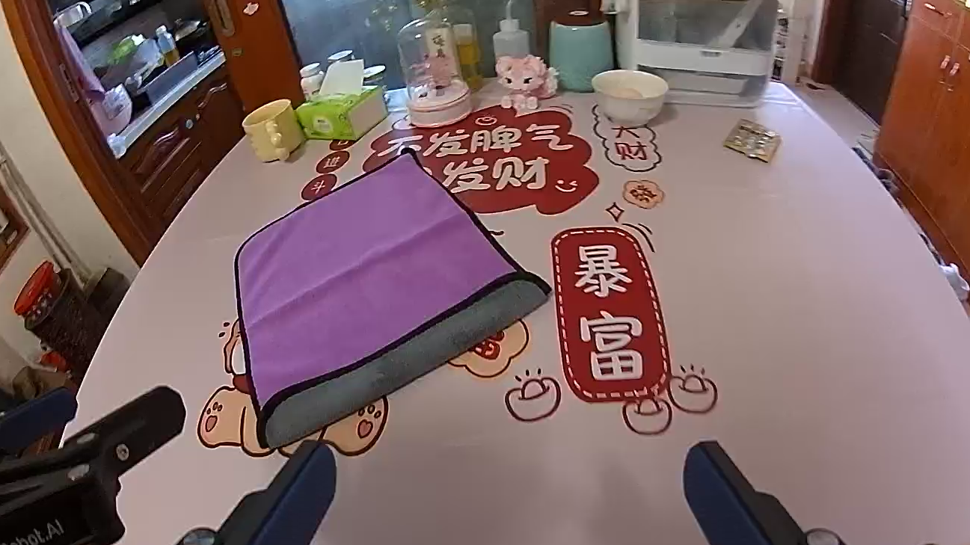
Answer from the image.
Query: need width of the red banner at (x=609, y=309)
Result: About 9.7 cm
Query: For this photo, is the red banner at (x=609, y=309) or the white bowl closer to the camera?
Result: The red banner
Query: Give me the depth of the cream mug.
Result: About 62.5 cm
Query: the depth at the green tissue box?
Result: About 66.1 cm
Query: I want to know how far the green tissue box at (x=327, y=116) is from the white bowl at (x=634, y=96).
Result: About 48.7 cm
